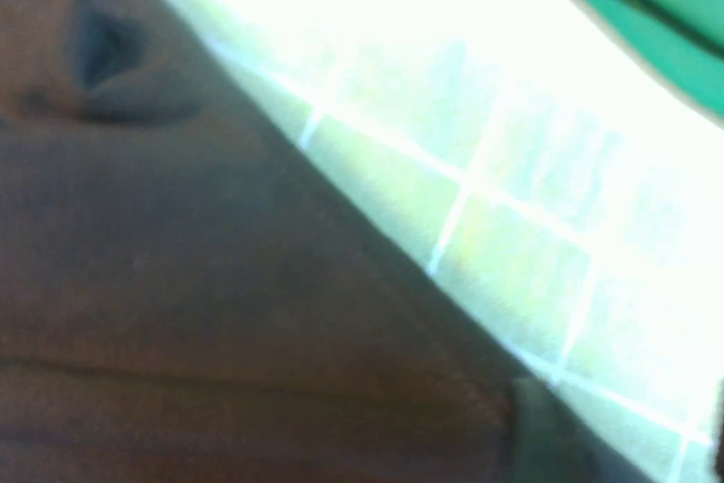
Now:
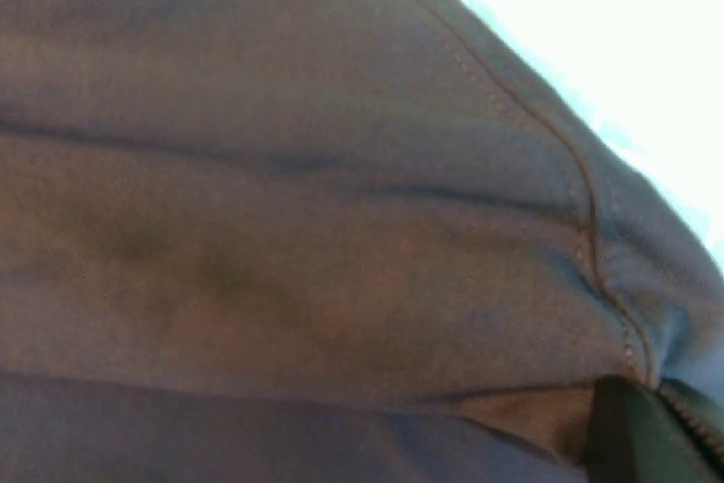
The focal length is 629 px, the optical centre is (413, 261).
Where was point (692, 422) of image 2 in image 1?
on the gripper
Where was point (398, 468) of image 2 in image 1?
out of view
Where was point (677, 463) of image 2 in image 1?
on the gripper
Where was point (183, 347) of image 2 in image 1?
out of view
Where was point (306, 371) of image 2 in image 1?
out of view
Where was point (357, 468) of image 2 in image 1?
out of view
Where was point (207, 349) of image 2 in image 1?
out of view
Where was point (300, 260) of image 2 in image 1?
out of view
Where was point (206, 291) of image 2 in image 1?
out of view
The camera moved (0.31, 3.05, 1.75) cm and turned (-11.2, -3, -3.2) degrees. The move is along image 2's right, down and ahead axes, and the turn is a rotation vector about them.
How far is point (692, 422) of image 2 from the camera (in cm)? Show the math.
Same point in image 1: it moves with the camera, so can't triangulate
Depth by eye ~ 9.3 cm
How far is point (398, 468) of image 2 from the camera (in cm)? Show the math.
Same point in image 1: out of view, so can't triangulate
Depth by eye ~ 15.9 cm
